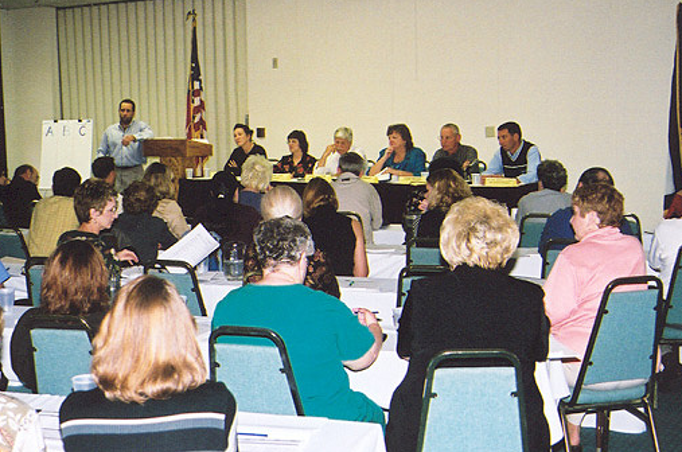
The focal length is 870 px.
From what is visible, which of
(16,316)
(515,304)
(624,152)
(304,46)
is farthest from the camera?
(304,46)

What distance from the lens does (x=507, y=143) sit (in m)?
8.82

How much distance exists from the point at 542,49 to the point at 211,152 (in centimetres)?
418

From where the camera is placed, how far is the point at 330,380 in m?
2.89

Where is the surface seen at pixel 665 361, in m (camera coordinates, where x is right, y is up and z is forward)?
(1.97, -0.82, 5.34)

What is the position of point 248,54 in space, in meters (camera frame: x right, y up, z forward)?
(-1.29, 2.39, 12.18)

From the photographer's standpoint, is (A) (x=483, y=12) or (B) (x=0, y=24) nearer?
(A) (x=483, y=12)

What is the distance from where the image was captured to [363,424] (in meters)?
2.45

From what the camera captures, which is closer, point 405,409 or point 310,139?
point 405,409

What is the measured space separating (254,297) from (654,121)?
26.5ft

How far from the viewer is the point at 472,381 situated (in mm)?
2567

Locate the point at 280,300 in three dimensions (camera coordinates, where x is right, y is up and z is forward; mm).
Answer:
(-195, -241, 2815)

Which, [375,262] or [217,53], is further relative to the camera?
[217,53]

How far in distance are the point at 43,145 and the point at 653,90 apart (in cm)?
867

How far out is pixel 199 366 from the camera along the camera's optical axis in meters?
2.06

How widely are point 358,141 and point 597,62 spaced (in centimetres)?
323

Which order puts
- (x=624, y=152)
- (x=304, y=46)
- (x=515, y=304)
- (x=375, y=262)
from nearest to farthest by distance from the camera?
(x=515, y=304) → (x=375, y=262) → (x=624, y=152) → (x=304, y=46)

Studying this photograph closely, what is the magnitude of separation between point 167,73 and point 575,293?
10.0 m

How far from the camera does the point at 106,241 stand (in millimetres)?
5094

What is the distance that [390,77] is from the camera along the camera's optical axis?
37.0ft

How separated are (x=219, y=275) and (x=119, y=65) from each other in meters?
9.03

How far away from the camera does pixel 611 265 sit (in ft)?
12.3

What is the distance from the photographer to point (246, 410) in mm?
2884
